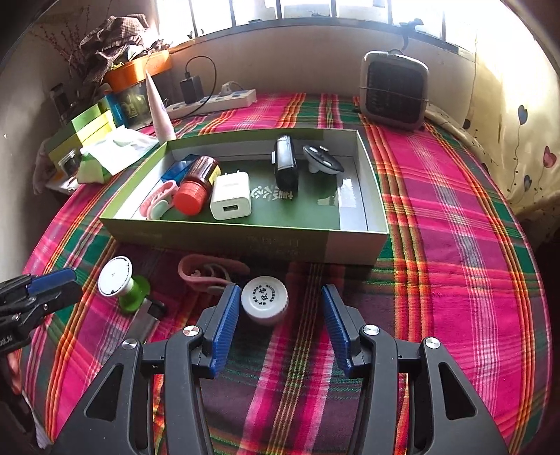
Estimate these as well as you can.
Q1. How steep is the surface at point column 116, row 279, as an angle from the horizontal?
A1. 1°

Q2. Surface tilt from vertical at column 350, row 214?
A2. 88°

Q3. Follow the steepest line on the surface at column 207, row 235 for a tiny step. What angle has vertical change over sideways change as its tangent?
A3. 90°

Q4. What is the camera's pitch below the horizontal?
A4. 48°

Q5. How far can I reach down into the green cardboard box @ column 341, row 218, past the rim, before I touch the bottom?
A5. 3.4 cm

